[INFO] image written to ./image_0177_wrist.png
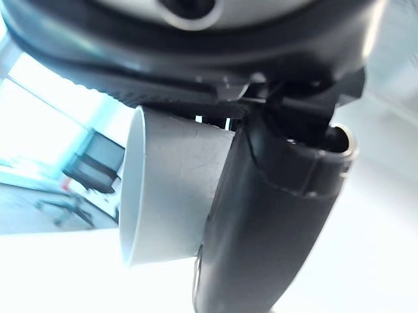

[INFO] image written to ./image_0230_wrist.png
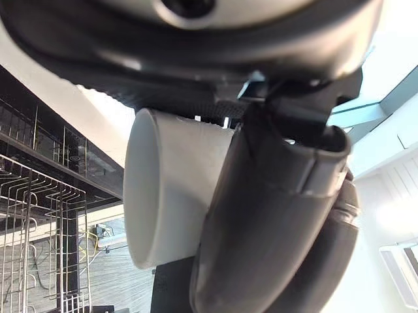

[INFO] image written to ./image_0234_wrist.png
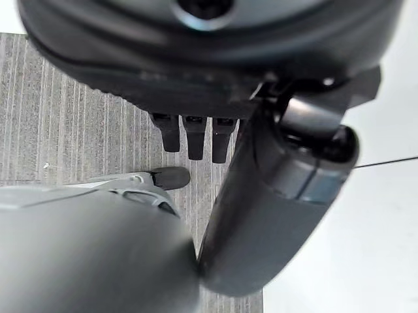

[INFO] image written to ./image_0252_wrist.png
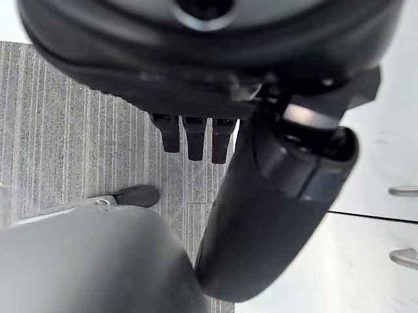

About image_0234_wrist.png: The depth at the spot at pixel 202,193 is 58.8 cm.
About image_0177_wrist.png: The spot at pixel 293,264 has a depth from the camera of 6.4 cm.
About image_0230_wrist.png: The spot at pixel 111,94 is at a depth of 7.2 cm.
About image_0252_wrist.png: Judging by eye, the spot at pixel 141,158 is 54.8 cm from the camera.
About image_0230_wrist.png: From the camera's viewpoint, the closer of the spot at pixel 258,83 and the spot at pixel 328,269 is the spot at pixel 258,83.
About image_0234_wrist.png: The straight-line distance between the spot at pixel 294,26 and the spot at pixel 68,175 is 64.1 cm.
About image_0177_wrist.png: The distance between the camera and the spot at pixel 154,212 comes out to 8.0 cm.
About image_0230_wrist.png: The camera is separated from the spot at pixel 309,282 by 7.6 cm.
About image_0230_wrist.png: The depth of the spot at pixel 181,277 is 9.1 cm.
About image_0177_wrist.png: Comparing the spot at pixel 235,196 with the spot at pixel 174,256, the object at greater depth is the spot at pixel 174,256.
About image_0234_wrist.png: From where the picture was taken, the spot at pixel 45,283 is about 5.6 cm away.
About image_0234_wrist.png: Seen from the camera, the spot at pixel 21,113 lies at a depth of 52.0 cm.
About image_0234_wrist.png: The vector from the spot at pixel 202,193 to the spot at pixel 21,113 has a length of 52.4 cm.
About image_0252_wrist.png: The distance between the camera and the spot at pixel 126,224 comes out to 9.0 cm.
